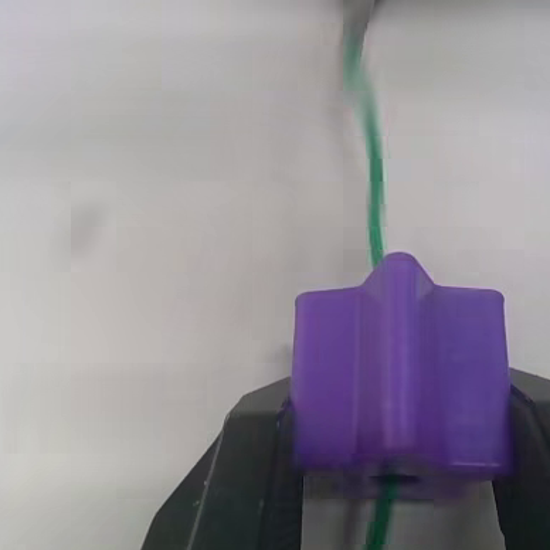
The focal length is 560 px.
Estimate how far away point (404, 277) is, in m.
0.081
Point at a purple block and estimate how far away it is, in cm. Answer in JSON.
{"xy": [401, 379], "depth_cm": 7.3}
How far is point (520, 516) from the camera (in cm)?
7.3
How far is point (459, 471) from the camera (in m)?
0.075
